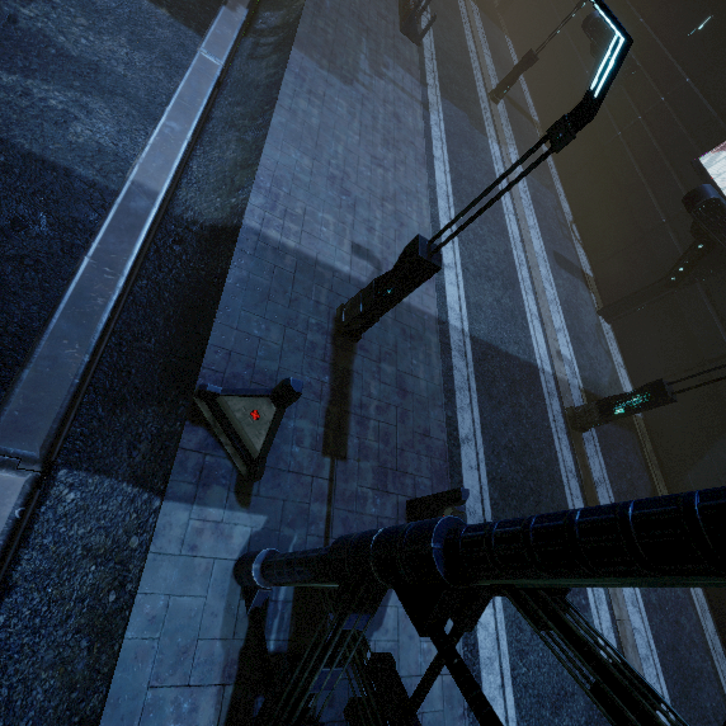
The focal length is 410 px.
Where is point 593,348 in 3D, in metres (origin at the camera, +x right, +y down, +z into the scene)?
(8.20, -0.53, 14.60)

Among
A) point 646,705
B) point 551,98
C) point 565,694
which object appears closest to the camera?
point 646,705

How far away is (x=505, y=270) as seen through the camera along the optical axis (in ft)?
43.2

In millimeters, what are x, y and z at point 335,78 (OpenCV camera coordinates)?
(-828, -8623, 12051)

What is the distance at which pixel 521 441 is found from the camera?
9.85 meters

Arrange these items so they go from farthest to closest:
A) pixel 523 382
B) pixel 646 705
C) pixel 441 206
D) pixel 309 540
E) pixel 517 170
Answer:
pixel 517 170 > pixel 441 206 > pixel 523 382 > pixel 309 540 > pixel 646 705

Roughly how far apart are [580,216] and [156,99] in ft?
60.7

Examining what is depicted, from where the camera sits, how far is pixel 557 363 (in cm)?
1252

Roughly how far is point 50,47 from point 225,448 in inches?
360

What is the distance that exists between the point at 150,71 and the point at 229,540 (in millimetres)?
10549

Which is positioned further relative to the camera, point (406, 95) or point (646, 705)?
point (406, 95)

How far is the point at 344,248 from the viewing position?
9.03 metres

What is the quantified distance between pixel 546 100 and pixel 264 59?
2012 centimetres

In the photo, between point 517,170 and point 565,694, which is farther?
point 517,170

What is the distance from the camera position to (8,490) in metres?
4.54

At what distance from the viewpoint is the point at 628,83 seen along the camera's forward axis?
1935 cm

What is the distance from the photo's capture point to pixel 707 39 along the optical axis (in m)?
16.9

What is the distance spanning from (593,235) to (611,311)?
4.65 metres

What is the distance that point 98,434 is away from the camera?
575cm

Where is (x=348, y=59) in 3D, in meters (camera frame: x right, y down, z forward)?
(-0.48, -9.98, 13.07)

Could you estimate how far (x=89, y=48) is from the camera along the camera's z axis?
859cm

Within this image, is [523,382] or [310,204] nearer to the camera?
[310,204]

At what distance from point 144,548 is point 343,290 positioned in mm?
5637
